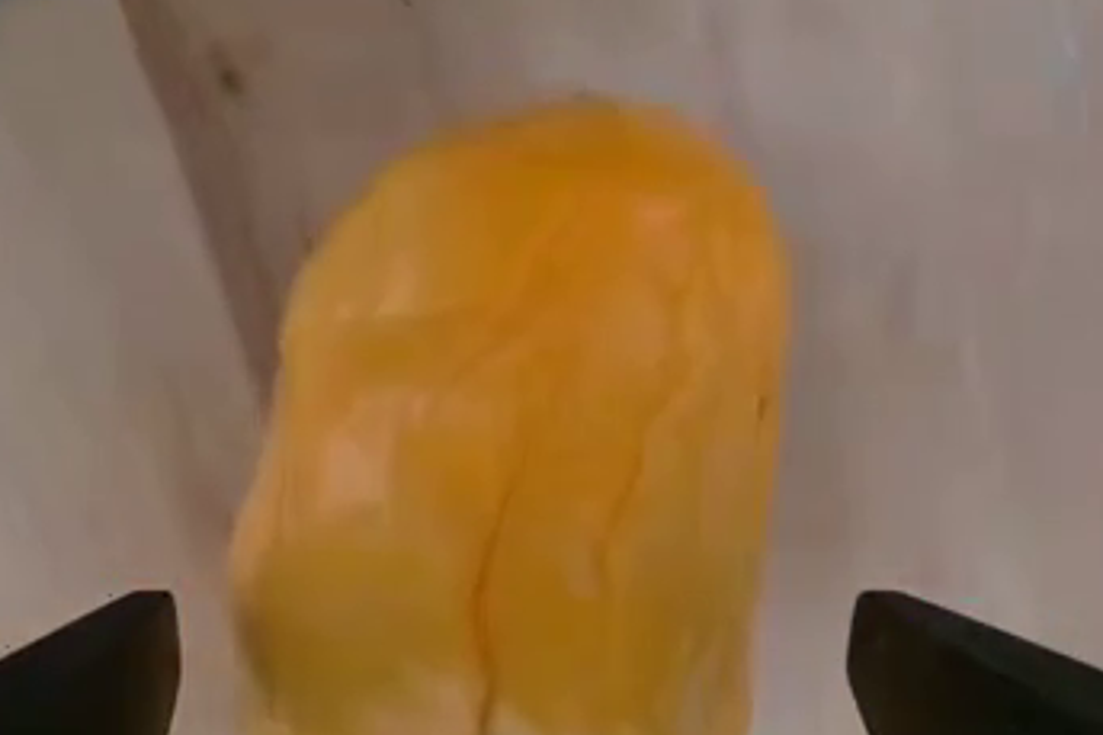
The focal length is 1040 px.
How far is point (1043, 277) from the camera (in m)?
0.133
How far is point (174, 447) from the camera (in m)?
0.140
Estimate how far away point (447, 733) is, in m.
0.092
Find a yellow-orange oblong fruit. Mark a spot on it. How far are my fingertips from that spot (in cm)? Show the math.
Where the fingertips would meet: at (525, 647), depth ~ 11.0 cm
Yellow-orange oblong fruit: at (498, 572), depth ~ 8.8 cm
Forward = object depth - fingertip depth = 8.8 - 11.0 = -2.2 cm
Right of the fingertips ~ -0.4 cm
Down from the fingertips ~ -1.0 cm
Straight-line distance = sqrt(forward**2 + right**2 + down**2) = sqrt((-2.2)**2 + (-0.4)**2 + (-1.0)**2) = 2.4 cm
